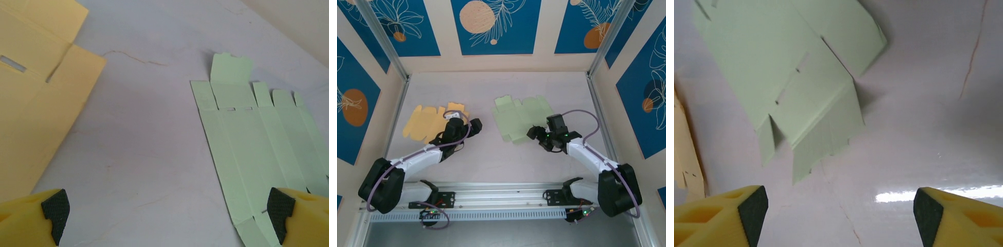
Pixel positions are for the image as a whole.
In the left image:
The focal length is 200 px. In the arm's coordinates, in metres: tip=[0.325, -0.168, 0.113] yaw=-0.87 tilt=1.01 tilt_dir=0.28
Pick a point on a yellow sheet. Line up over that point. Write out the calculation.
Yellow sheet: pixel (31, 102)
Going straight down, the gripper lands at: (105, 206)
Offset right in the image ≈ -0.072 m
Offset up in the image ≈ 0.076 m
Image right, in the arm's axes = (cos(yaw), sin(yaw)) = (cos(-0.87), sin(-0.87)) = (0.645, -0.764)
Image up, in the arm's axes = (-sin(yaw), cos(yaw)) = (0.764, 0.645)
Move = offset right · image right + offset up · image up = -0.072 · (0.645, -0.764) + 0.076 · (0.764, 0.645) = (0.012, 0.104) m
Target = tip + move = (0.325, -0.168) + (0.012, 0.104) = (0.337, -0.064) m
Distance to move = √(0.012² + 0.104²) = 0.105 m
Lined up before moving (within 0.02 m)? 0.105 ≥ 0.02, so no
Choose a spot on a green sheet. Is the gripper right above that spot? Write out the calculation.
Green sheet: pixel (257, 139)
Going straight down, the gripper lands at: (105, 206)
Offset right in the image ≈ 0.222 m
Offset up in the image ≈ 0.100 m
Image right, in the arm's axes = (cos(yaw), sin(yaw)) = (cos(-0.87), sin(-0.87)) = (0.645, -0.764)
Image up, in the arm's axes = (-sin(yaw), cos(yaw)) = (0.764, 0.645)
Move = offset right · image right + offset up · image up = 0.222 · (0.645, -0.764) + 0.100 · (0.764, 0.645) = (0.220, -0.105) m
Target = tip + move = (0.325, -0.168) + (0.220, -0.105) = (0.545, -0.273) m
Distance to move = √(0.220² + (-0.105)²) = 0.244 m
Lined up (within 0.02 m)? 0.244 ≥ 0.02, so no
